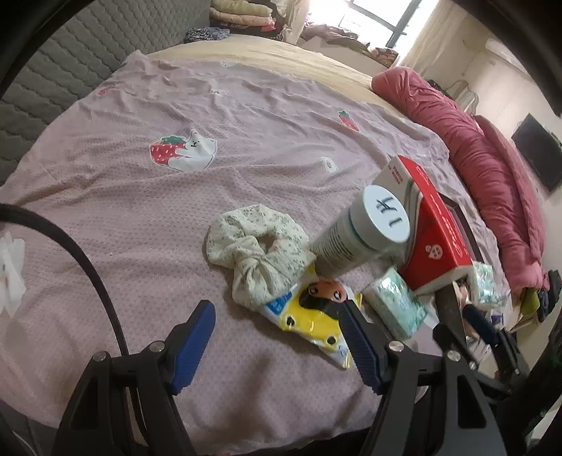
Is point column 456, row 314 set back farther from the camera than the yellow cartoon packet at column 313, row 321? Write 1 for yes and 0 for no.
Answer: 1
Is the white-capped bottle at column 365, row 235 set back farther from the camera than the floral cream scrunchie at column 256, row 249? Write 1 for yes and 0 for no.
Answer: 0
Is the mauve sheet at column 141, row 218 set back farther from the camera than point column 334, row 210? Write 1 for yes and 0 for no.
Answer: 0
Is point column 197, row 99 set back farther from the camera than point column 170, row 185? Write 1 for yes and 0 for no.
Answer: 1
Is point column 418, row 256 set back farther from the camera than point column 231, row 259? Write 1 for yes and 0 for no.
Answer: 1
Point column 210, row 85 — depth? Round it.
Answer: 35 cm
